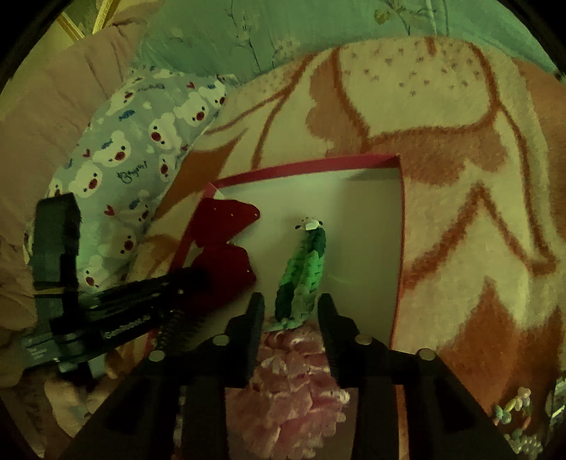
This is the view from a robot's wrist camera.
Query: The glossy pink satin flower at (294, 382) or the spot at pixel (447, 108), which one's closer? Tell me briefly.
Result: Closer: the glossy pink satin flower at (294, 382)
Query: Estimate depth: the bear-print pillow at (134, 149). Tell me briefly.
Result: It's about 274 millimeters away.
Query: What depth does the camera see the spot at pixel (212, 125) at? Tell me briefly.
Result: Approximately 367 millimeters.
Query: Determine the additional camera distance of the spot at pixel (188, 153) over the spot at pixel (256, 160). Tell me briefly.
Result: Around 116 millimeters, I think.
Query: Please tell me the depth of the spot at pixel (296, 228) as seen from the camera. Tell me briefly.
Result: Roughly 182 millimeters from the viewpoint.
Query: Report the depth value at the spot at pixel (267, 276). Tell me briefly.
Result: Looks like 175 millimeters.
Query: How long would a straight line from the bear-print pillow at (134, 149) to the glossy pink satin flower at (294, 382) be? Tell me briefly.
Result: I get 385 millimeters.
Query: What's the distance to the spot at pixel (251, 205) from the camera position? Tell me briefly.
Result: 213 millimeters from the camera.
